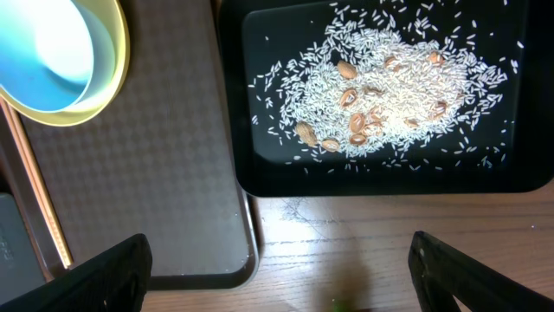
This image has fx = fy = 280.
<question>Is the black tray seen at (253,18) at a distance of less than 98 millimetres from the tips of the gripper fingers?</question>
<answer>No</answer>
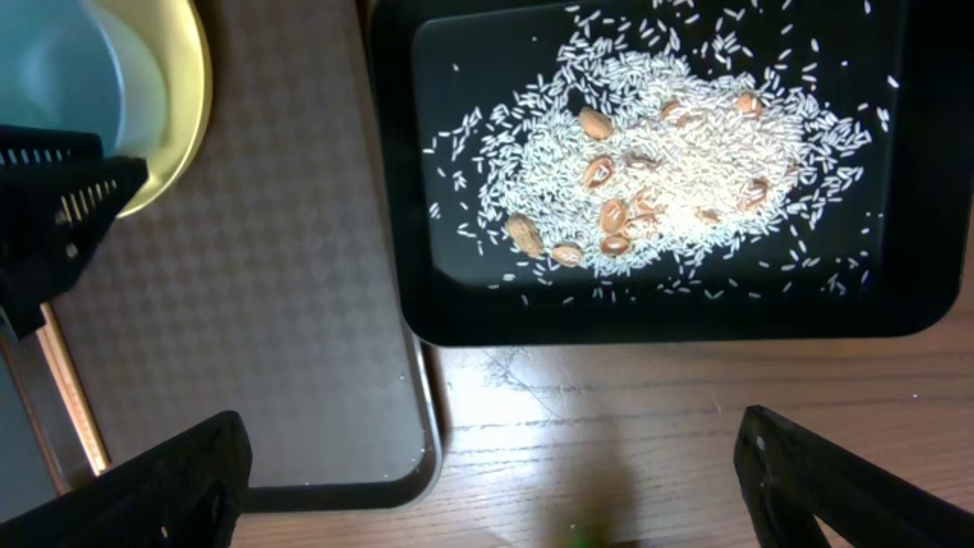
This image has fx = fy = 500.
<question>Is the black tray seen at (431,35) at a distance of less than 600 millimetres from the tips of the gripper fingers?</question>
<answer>Yes</answer>
